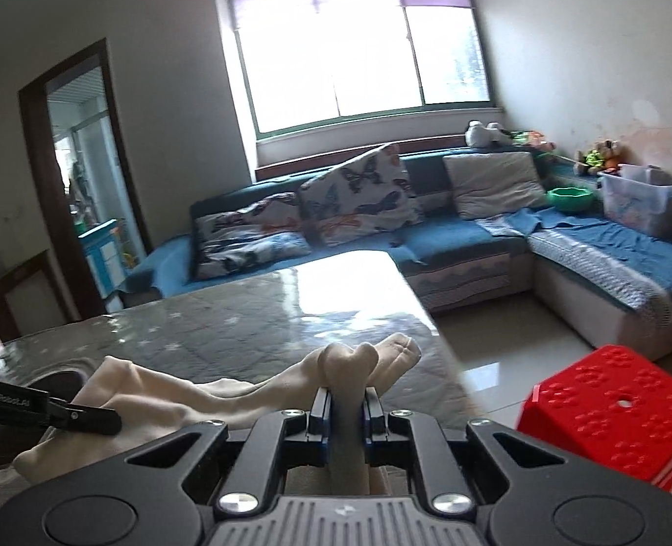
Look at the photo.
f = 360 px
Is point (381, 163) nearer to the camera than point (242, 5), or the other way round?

Point (381, 163), by the look of it.

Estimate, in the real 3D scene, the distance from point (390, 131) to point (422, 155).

Roughly 70 cm in a straight line.

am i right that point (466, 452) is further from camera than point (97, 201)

No

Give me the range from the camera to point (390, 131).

Maybe 272 cm.

